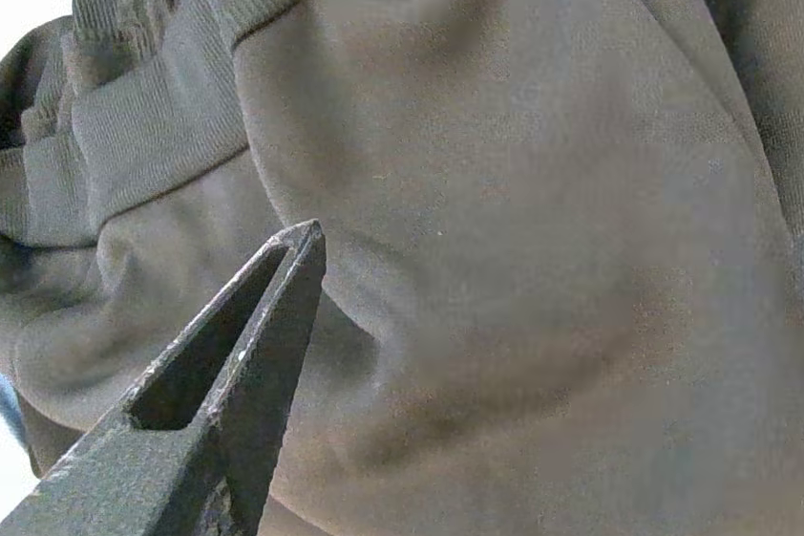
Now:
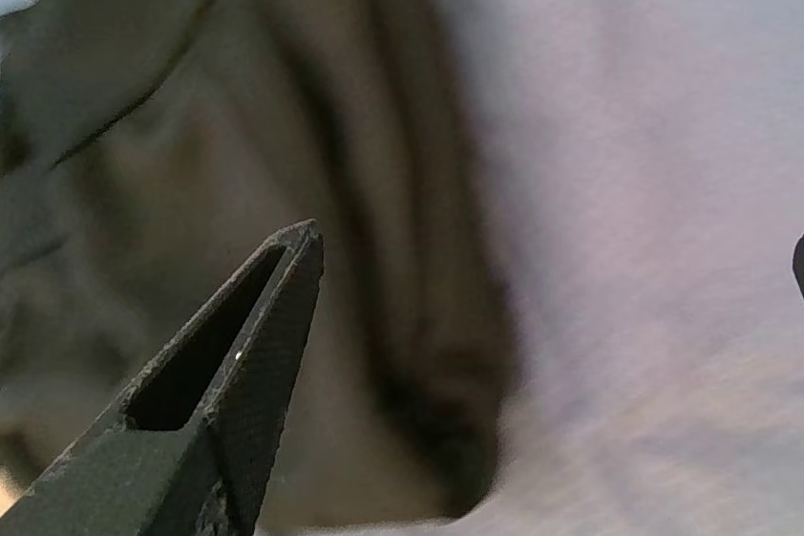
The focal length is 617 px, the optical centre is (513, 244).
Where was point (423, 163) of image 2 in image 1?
hidden
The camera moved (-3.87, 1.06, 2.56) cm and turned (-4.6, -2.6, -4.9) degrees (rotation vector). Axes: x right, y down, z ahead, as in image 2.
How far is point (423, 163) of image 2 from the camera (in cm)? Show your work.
In image 1: hidden, so can't triangulate
Depth by eye: about 24.5 cm
